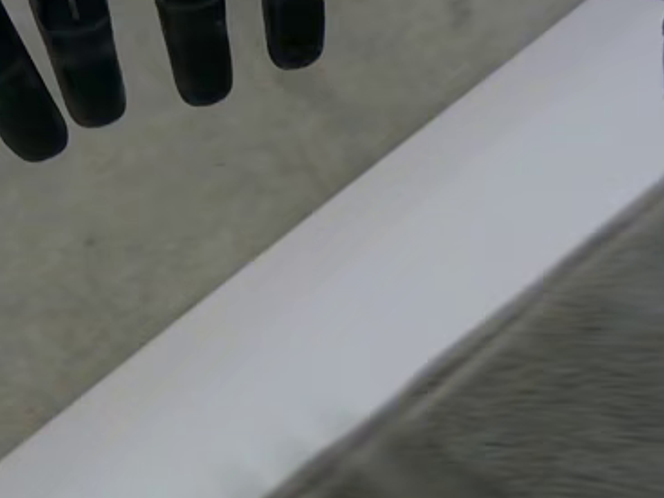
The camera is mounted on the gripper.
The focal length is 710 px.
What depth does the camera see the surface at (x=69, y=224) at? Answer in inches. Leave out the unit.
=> 23.2
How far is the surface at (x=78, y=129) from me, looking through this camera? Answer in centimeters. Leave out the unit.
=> 58.7
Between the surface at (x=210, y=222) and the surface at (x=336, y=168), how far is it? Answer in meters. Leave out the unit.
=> 0.133
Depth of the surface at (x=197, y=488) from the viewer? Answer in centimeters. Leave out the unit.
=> 35.3
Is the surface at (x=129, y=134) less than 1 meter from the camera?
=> yes
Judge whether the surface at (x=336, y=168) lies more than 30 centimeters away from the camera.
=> yes
